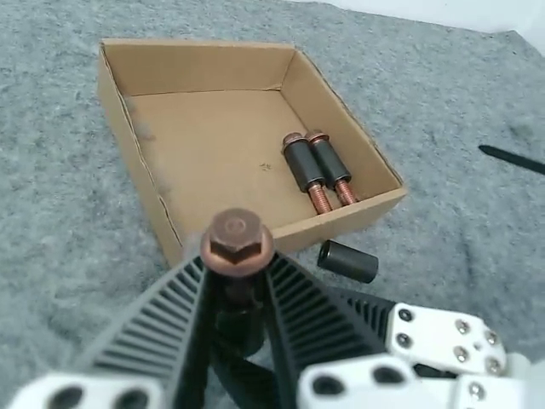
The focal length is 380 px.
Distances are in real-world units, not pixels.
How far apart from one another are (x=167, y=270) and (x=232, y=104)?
0.497 ft

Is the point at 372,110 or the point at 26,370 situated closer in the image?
the point at 26,370

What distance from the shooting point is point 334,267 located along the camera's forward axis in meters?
0.232

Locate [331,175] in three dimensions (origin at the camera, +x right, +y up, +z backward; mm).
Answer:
(43, 22, -269)

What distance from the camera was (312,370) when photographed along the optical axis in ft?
0.243

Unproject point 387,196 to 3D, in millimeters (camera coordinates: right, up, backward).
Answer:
(72, 6, -237)

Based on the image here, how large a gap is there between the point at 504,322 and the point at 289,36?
316 mm

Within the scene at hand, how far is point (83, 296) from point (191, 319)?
0.118 meters

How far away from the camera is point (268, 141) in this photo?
0.286m

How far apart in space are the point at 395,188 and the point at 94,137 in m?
0.196

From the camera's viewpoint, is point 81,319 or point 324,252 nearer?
point 81,319

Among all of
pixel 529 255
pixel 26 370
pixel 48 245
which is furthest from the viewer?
pixel 529 255

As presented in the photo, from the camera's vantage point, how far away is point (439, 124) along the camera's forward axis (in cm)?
37.2

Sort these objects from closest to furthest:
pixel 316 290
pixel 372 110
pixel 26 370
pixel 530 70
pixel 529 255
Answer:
pixel 316 290 < pixel 26 370 < pixel 529 255 < pixel 372 110 < pixel 530 70

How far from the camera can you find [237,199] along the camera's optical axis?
0.802ft

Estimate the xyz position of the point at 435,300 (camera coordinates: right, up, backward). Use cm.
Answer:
(10.3, -5.9, -24.2)

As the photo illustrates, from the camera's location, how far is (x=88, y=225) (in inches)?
8.11

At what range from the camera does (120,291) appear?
0.189 metres

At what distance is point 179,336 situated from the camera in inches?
3.35

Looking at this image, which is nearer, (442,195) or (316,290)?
(316,290)

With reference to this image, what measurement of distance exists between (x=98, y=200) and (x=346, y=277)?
152 mm

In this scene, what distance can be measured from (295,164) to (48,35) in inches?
8.29

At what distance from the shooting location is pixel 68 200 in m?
0.212
